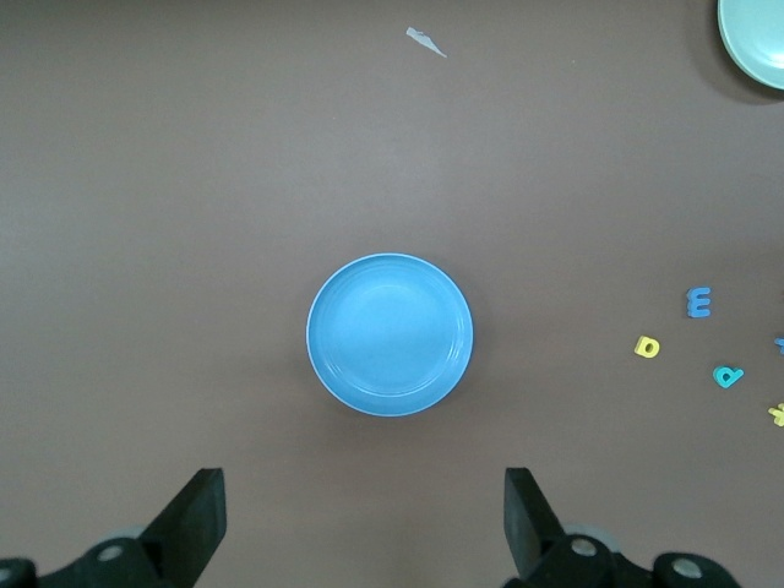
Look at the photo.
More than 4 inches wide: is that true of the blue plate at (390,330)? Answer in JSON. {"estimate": true}
